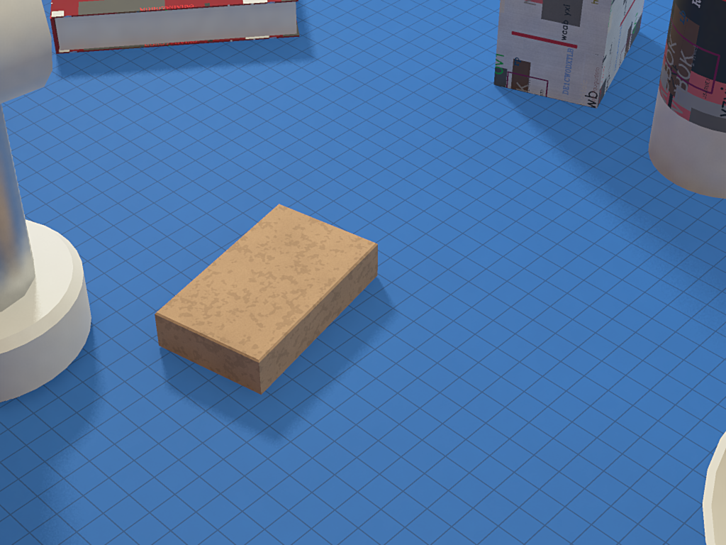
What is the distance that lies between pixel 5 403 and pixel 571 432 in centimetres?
24.4

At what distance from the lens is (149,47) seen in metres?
0.804

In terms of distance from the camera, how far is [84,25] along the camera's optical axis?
79.1 cm

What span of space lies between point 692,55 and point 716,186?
0.073 meters

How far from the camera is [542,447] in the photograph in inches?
22.04

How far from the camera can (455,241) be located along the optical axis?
0.664 metres

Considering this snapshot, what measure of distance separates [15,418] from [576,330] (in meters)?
0.253

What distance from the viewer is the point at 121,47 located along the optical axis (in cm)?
80.2

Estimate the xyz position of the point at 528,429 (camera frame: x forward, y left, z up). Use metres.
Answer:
(0.568, -0.070, -0.067)

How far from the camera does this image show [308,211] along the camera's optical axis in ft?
2.237

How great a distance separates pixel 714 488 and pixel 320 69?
0.401 meters

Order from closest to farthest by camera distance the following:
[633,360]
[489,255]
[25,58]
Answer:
1. [25,58]
2. [633,360]
3. [489,255]

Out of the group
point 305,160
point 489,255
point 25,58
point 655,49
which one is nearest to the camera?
point 25,58

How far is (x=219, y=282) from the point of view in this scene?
0.608 metres

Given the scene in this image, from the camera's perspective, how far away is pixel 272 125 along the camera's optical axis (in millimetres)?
741

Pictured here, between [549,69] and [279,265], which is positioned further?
[549,69]

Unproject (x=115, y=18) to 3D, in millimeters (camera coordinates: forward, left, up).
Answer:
(791, 146, 150)

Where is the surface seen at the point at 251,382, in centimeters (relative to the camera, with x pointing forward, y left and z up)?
(58.1, 4.9, -4.8)

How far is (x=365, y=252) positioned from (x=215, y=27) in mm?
243

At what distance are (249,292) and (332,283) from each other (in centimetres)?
3.8

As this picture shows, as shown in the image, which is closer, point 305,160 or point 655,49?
point 305,160

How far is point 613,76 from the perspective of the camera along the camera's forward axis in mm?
776

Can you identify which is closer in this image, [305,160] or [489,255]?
[489,255]
